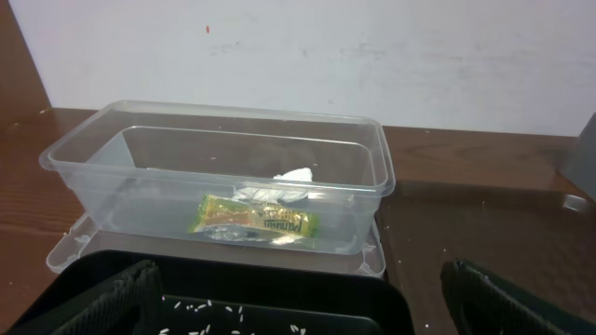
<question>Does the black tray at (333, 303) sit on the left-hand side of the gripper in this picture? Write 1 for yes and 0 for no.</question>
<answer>0</answer>
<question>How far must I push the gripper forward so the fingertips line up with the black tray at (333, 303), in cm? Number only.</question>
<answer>10.9</answer>
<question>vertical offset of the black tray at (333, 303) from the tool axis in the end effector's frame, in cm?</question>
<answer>down: 14.4</answer>
